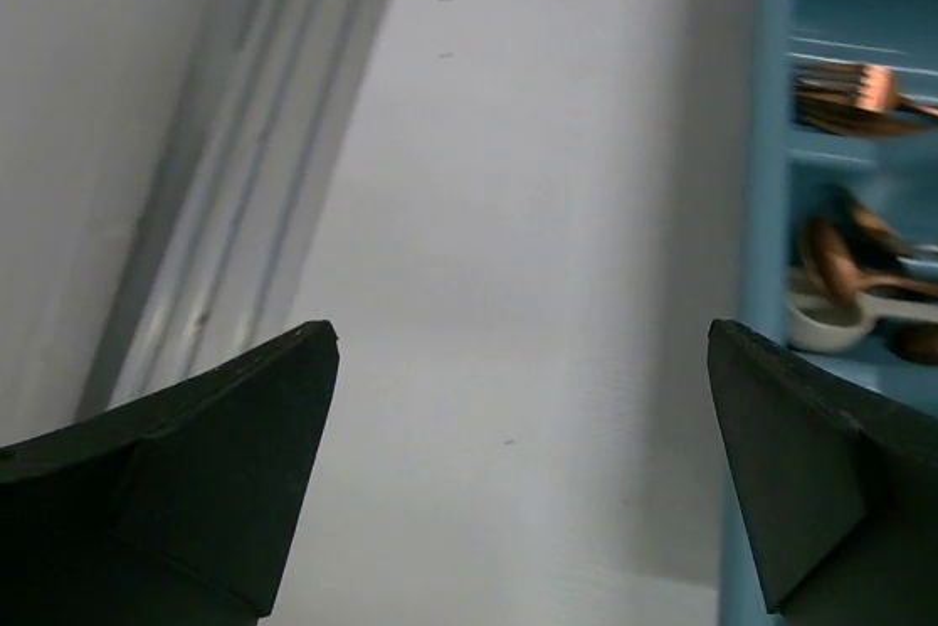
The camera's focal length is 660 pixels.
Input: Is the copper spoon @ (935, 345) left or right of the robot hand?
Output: Right.
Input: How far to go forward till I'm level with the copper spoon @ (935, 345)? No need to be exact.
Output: 4 inches.
